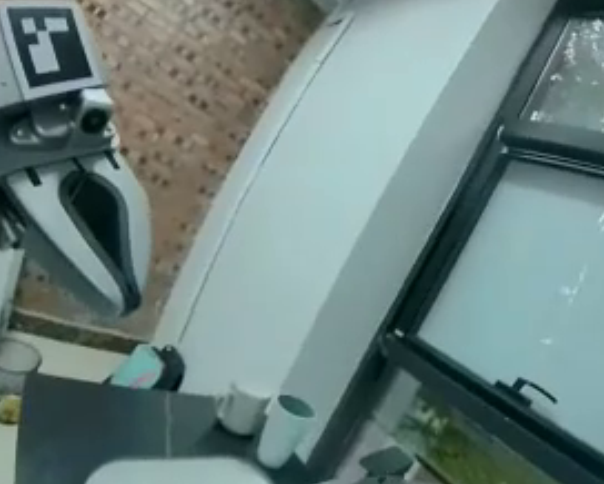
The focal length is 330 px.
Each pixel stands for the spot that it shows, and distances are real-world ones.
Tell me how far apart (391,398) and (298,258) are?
0.674 m

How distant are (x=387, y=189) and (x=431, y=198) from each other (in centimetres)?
20.0

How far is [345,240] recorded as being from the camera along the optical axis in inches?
46.61

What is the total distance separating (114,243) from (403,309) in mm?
1135

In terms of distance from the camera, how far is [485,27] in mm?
1130

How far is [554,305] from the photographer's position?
858 mm

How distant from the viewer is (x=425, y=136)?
113.7cm

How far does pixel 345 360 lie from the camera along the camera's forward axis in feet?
4.011

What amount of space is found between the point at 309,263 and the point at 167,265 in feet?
5.113

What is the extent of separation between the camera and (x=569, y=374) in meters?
0.741

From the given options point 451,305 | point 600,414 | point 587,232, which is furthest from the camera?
point 451,305

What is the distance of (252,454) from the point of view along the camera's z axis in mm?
689

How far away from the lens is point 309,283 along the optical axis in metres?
1.242

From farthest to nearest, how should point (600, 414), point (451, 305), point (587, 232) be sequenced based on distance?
1. point (451, 305)
2. point (587, 232)
3. point (600, 414)

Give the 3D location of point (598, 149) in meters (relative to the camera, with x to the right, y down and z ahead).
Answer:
(0.979, -0.366, 0.874)

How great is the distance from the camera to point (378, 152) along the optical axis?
1249 millimetres

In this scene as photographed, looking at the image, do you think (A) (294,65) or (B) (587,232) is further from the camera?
(A) (294,65)

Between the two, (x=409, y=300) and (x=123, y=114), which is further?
(x=123, y=114)

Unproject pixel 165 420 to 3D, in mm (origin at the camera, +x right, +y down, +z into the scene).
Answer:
(-335, 399, 716)

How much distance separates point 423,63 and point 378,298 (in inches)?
39.19

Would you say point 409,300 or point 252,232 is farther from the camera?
point 252,232

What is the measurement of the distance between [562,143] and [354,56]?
1229 millimetres

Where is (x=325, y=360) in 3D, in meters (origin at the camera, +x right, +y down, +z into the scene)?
(0.076, 0.438, 1.196)
